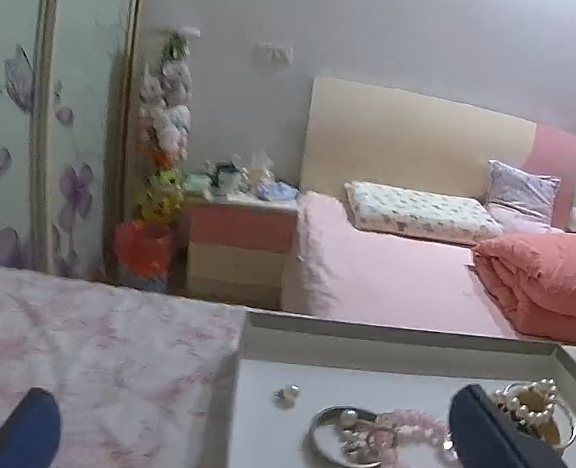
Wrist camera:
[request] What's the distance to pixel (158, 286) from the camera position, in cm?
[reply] 200.8 cm or so.
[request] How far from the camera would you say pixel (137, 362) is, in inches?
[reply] That's 14.4 in.
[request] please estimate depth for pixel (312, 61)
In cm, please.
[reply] 217.1 cm from the camera.
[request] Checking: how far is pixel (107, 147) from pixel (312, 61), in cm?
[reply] About 103.0 cm.
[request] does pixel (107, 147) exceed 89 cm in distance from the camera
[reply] Yes.
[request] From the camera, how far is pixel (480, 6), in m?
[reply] Pixel (480, 6) sits about 2.086 m away.
